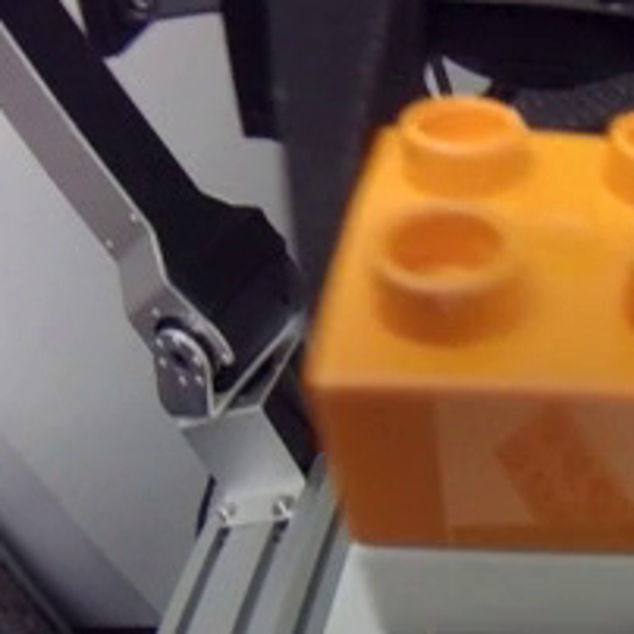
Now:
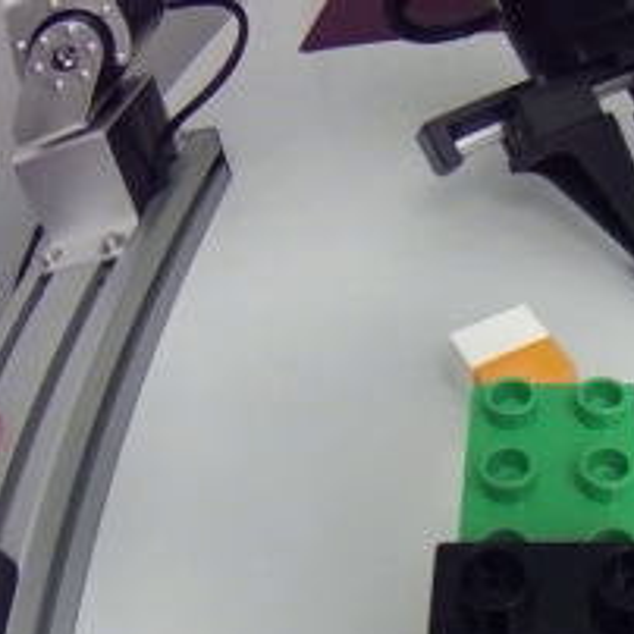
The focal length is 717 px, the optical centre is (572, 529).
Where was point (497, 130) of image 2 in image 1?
hidden
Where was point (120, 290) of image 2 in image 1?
[296, 551]
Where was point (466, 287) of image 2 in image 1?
hidden
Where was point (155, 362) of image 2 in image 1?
[333, 614]
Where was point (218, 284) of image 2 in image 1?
hidden
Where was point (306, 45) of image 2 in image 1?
hidden
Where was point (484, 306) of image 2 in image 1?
hidden
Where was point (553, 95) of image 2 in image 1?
out of view
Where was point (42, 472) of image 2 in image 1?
out of view
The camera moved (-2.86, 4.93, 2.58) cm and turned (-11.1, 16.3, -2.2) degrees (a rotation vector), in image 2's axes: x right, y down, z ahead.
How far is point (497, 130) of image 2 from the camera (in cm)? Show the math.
Match in image 1: hidden, so can't triangulate
Estimated depth ≈ 24.1 cm
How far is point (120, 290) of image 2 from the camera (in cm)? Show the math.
Match in image 1: (296, 551)
Lens distortion: too large to triangulate
Estimated depth ≈ 25.2 cm
